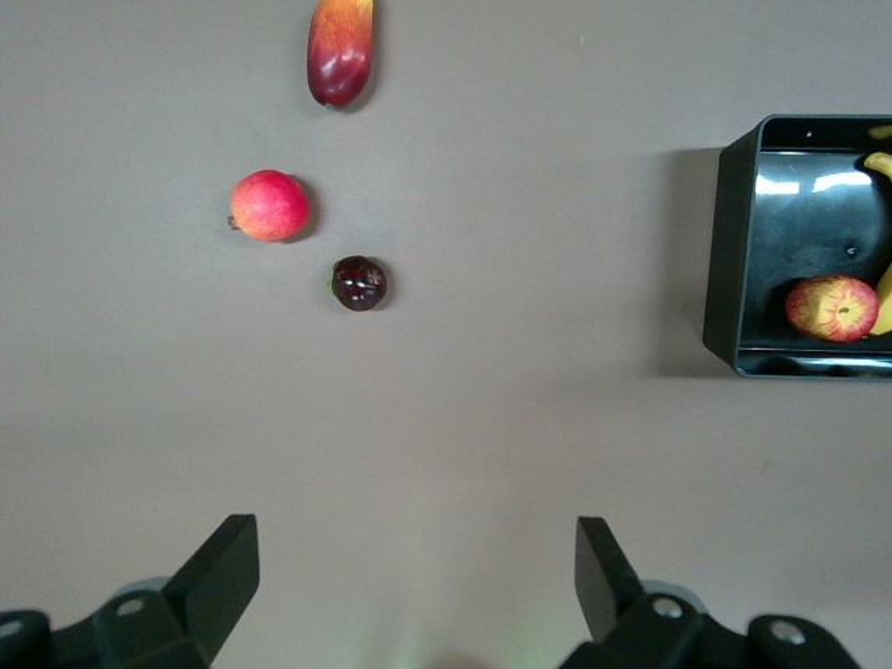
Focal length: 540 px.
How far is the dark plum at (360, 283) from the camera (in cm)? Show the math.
Actual size ≈ 6.1 cm
Opposite edges: (338, 262), (379, 302)
Size in the image = √((379 − 338)² + (302 − 262)²) = 57 px
Depth = focal length × actual size / size in the image = 540 × 6.1 / 57 = 57.8 cm
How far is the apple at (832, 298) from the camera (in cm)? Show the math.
Actual size ≈ 6.7 cm
Opposite edges: (827, 340), (835, 274)
Size in the image = √((835 − 827)² + (340 − 274)²) = 66 px
Depth = focal length × actual size / size in the image = 540 × 6.7 / 66 = 54.8 cm
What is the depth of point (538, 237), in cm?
60.7
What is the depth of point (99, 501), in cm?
70.1
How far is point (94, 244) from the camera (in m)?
0.642
